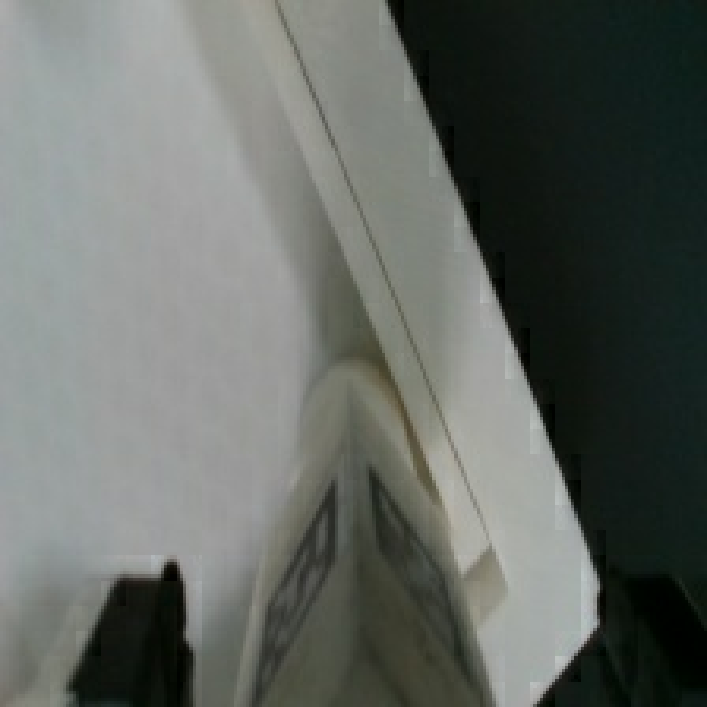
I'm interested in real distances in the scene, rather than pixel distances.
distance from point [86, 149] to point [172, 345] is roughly 0.038 m
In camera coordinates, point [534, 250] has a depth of 0.150 m.
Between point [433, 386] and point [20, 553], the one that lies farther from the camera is point [20, 553].
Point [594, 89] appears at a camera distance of 0.146 m.
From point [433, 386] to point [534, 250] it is 0.047 m.
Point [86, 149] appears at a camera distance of 0.141 m.
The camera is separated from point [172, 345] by 0.148 m.
